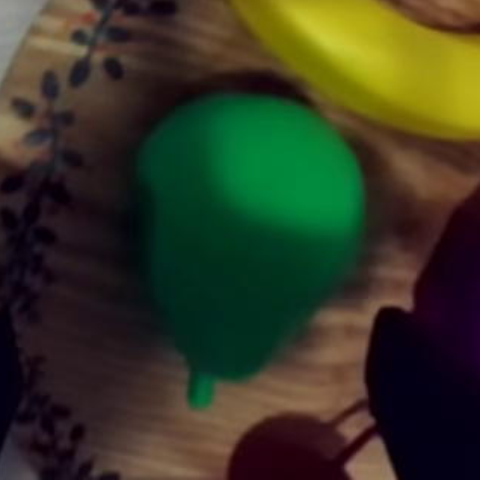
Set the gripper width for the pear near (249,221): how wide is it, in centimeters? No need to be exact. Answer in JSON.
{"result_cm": 6}
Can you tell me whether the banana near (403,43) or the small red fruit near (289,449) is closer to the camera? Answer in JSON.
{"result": "banana"}
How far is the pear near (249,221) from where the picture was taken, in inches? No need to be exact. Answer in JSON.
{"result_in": 5}
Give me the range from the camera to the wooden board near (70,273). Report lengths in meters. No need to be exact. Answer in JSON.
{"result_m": 0.18}
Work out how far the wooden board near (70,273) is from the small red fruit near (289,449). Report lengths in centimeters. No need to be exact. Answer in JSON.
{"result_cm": 10}
